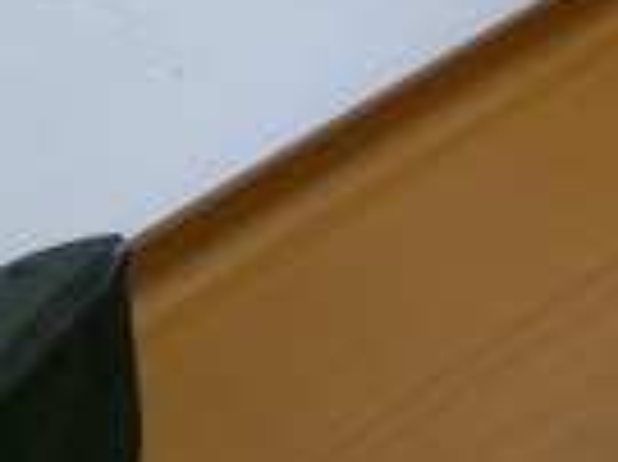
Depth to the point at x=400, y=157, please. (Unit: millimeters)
233 millimeters

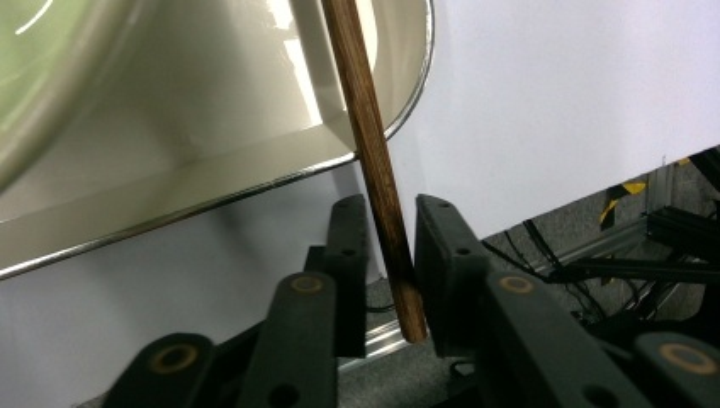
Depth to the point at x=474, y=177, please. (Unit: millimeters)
122 millimeters

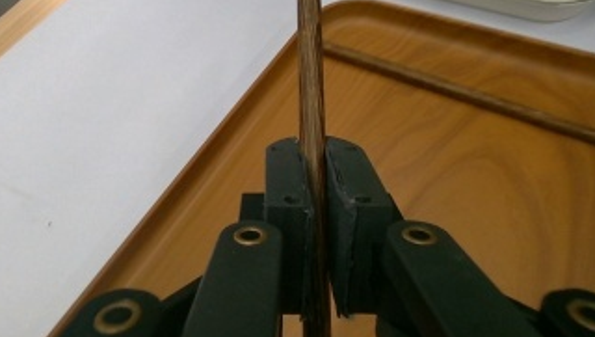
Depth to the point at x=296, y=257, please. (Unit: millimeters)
79 millimeters

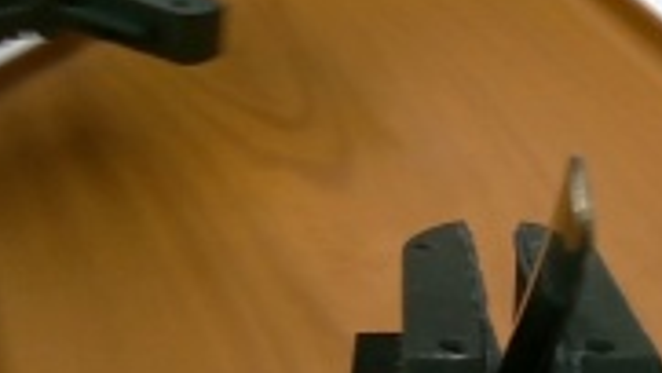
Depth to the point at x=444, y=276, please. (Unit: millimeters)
92 millimeters

